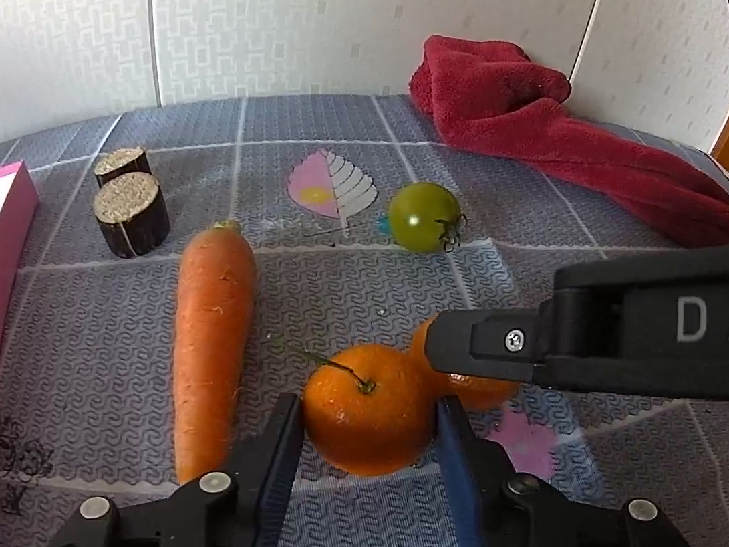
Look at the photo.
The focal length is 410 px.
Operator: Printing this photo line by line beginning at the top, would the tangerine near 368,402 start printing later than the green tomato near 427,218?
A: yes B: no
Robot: A
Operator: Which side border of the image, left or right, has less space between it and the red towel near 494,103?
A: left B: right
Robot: B
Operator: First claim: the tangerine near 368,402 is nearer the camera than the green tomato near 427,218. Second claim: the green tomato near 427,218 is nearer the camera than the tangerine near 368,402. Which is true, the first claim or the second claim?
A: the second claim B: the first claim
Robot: B
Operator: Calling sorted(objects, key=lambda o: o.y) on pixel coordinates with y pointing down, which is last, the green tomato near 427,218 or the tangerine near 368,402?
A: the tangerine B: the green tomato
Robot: A
